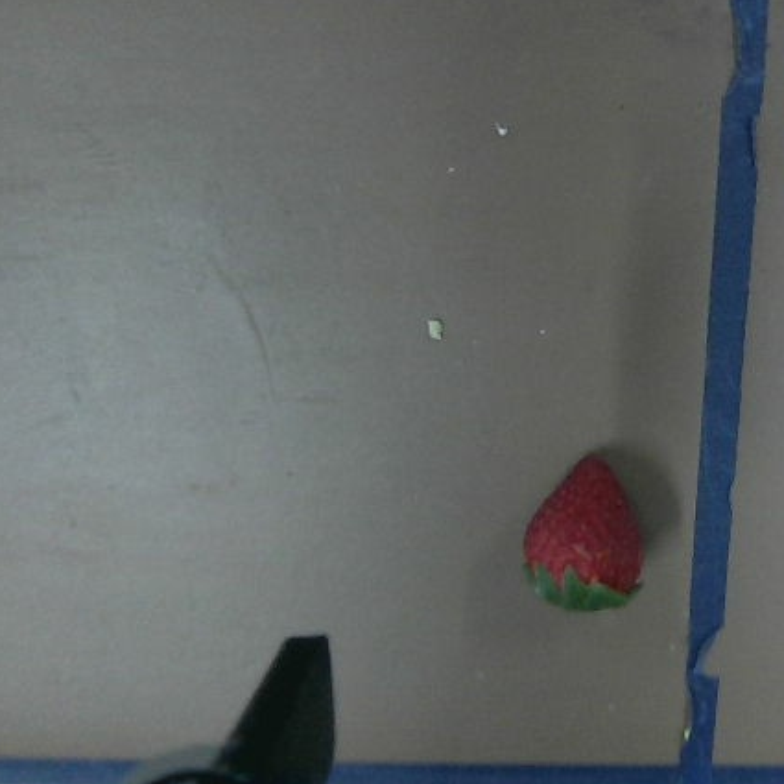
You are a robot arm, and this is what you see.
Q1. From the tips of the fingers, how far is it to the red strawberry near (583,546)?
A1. approx 4.5 cm

